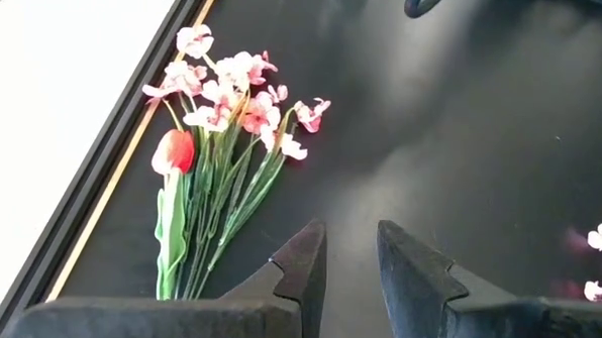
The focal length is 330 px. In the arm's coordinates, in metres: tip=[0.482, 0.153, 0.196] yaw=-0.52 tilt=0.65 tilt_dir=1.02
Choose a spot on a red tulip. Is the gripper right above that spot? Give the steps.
Red tulip: at (174, 152)
Going straight down, the gripper lands at: (332, 265)
Offset right in the picture ≈ -0.139 m
Offset up in the picture ≈ 0.094 m
Picture right, in the arm's axes = (cos(yaw), sin(yaw)) = (cos(-0.52), sin(-0.52)) = (0.868, -0.497)
Picture up, in the arm's axes = (-sin(yaw), cos(yaw)) = (0.497, 0.868)
Move = offset right × picture right + offset up × picture up = -0.139 × (0.868, -0.497) + 0.094 × (0.497, 0.868) = (-0.074, 0.151) m
New position = tip + move = (0.482, 0.153) + (-0.074, 0.151) = (0.408, 0.304) m
Distance to move = √((-0.074)² + 0.151²) = 0.168 m
Lined up (within 0.02 m)? 0.168 ≥ 0.02, so no
